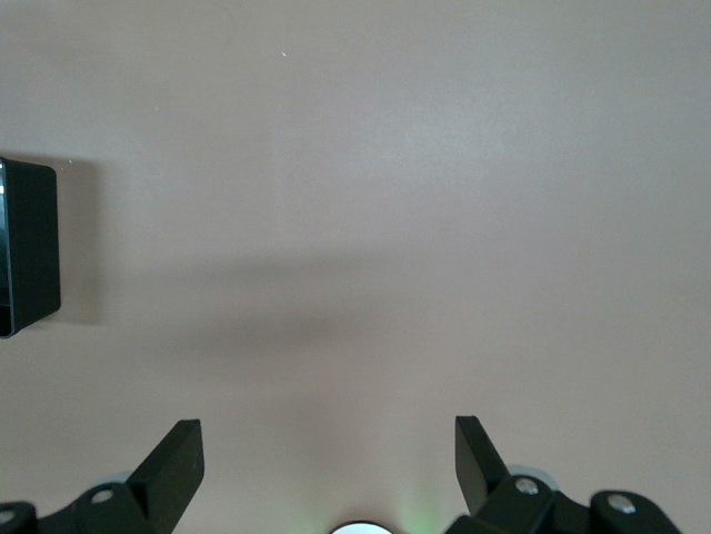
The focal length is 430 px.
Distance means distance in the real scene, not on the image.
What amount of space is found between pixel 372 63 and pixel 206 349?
19.32 inches

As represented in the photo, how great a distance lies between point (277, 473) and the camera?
708 mm

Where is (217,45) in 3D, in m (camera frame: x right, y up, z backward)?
(-0.195, 0.310, -0.591)

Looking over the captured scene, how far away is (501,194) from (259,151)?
350 millimetres

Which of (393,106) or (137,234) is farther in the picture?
(137,234)

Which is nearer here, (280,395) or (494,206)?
(494,206)

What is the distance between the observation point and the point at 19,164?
0.550 m

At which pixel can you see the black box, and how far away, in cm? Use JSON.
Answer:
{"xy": [29, 247], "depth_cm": 57.9}

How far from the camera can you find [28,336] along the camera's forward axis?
68.4 cm

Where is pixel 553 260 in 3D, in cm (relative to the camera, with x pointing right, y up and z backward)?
(28.4, 1.1, -62.2)

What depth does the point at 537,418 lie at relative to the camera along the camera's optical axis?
667 mm

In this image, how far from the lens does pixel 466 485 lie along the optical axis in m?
0.132

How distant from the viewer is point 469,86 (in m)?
0.584

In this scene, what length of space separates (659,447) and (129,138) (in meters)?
0.931

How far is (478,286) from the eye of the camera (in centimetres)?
63.4

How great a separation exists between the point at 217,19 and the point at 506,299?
1.865 ft

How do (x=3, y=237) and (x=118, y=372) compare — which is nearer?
(x=3, y=237)

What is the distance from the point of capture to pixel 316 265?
25.24 inches
